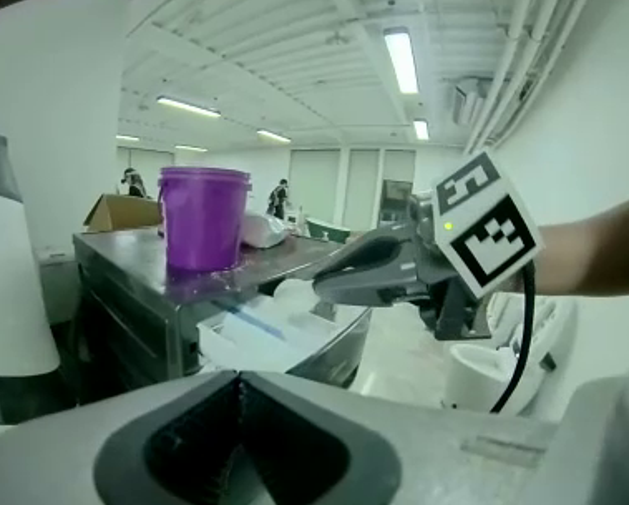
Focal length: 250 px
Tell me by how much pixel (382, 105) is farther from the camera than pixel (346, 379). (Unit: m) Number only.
3.44
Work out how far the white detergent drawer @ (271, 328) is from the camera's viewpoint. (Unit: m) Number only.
0.33
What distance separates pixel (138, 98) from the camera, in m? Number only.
2.91
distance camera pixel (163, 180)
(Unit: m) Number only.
0.33
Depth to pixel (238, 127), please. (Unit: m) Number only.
4.43
